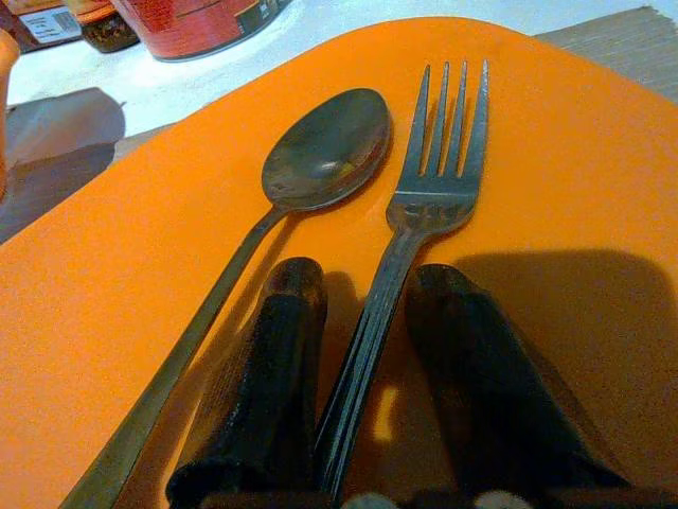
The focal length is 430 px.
- camera depth of the spoon @ (x=285, y=200): 134 mm.
- the surface at (x=6, y=325)–the fork @ (x=407, y=233) distance: 129 mm.
- the fork @ (x=407, y=233) z distance from camera: 115 mm.
- the surface at (x=142, y=64) distance from viewpoint: 304 mm.
- distance from camera to the surface at (x=210, y=169): 160 mm.
- depth gap the surface at (x=499, y=67) vs the surface at (x=303, y=317): 74 mm.
- the surface at (x=6, y=325) distance from lens: 137 mm.
- direct distance the spoon @ (x=285, y=200)–the surface at (x=210, y=169): 43 mm.
